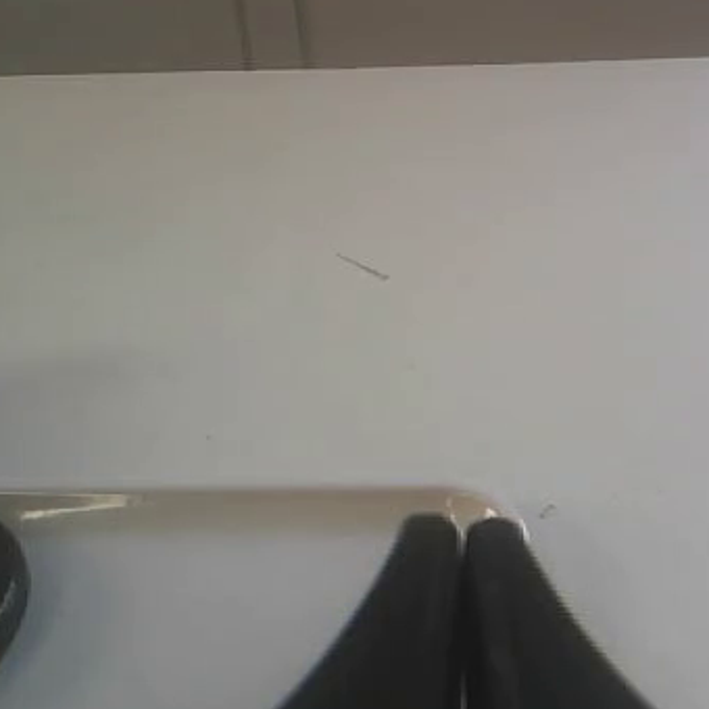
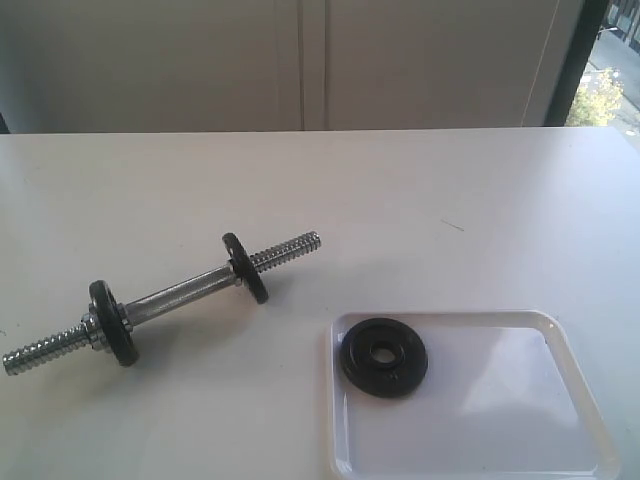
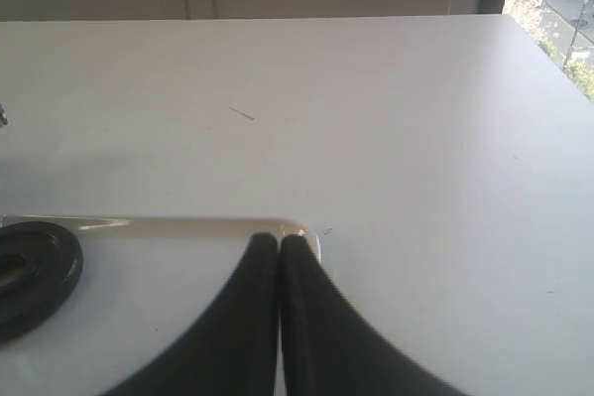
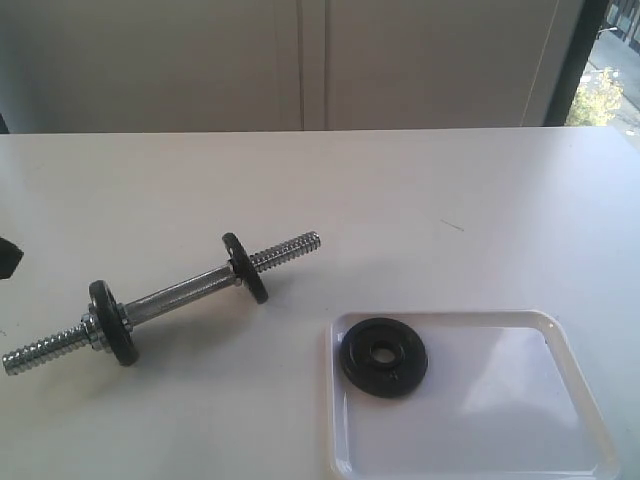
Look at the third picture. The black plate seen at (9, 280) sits 293 mm from the gripper's fingertips.
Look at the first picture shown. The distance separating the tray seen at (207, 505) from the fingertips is 282 mm.
